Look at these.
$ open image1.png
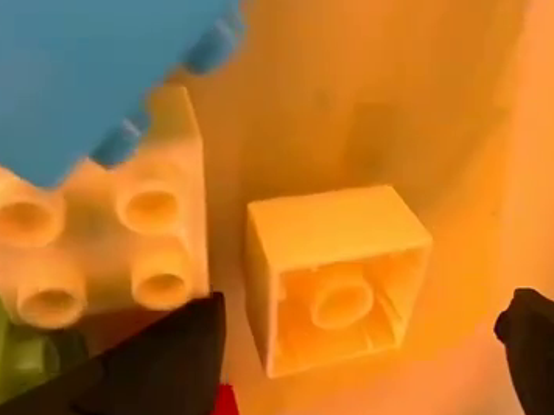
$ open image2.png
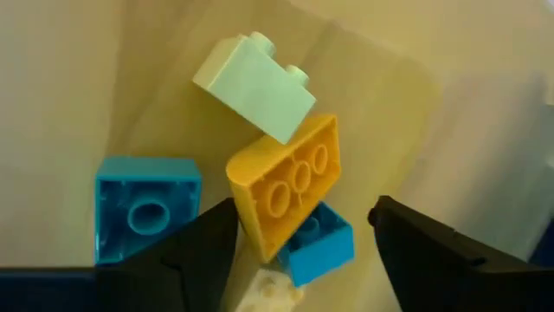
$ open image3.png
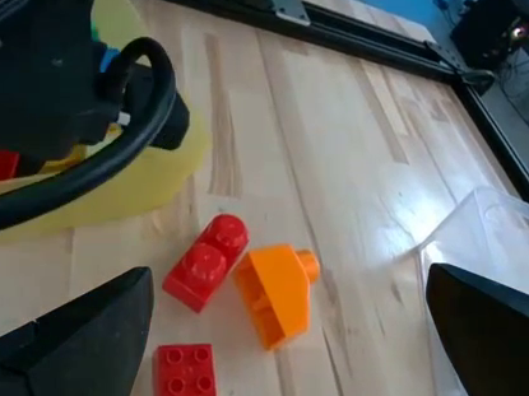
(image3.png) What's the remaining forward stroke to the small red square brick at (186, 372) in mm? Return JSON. {"result_mm": 92}
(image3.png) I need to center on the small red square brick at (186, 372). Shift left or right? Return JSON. {"result": "left"}
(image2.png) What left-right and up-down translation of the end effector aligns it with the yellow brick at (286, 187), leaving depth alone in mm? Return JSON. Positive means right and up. {"right_mm": -8, "up_mm": 13}
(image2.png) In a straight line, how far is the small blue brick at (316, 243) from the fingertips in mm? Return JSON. {"result_mm": 17}
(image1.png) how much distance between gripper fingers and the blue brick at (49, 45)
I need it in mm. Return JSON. {"result_mm": 80}
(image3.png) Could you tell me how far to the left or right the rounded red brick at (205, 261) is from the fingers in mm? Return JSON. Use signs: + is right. {"right_mm": -46}
